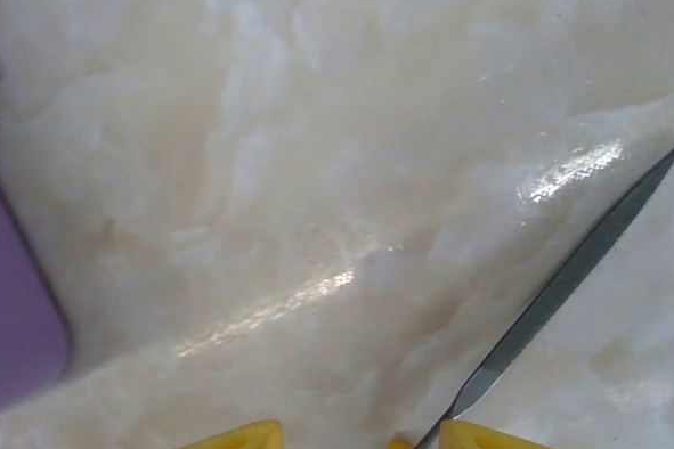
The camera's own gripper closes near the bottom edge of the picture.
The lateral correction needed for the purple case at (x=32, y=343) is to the left.
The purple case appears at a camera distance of 14.9 cm.
